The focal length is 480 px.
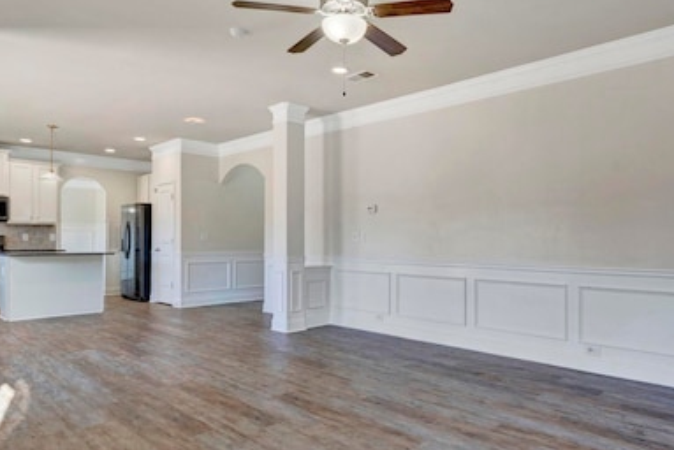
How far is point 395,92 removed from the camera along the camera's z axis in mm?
5458

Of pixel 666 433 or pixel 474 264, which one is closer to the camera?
pixel 666 433

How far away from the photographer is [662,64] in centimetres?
377

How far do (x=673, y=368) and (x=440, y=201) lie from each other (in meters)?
2.68

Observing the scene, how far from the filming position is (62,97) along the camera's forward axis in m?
5.73

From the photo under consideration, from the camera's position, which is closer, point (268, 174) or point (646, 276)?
point (646, 276)

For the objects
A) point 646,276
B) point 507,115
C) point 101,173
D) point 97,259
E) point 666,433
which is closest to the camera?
point 666,433

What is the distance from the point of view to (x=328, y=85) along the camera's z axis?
17.0 feet

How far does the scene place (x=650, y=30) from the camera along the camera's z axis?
3.71 metres

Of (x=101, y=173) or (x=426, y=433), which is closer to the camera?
(x=426, y=433)

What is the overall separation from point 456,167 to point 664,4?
7.76ft

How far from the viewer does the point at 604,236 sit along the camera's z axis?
4102mm

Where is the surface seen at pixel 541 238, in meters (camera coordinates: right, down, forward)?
(1.98, 0.13, 4.53)

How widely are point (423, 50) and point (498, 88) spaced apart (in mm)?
1112

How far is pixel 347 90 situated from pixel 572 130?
7.85 ft

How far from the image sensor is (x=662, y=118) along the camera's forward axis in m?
3.77

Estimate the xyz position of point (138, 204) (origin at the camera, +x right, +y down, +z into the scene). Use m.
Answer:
(-3.60, -0.36, 9.10)

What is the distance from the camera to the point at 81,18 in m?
3.71

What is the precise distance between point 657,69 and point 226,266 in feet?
23.3

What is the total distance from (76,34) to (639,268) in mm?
4960

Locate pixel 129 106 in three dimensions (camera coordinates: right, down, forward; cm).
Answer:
(-251, -144, 611)

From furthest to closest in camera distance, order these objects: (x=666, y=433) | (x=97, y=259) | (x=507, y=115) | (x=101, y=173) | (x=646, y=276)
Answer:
(x=101, y=173) > (x=97, y=259) > (x=507, y=115) > (x=646, y=276) > (x=666, y=433)

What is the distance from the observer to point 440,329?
5318mm
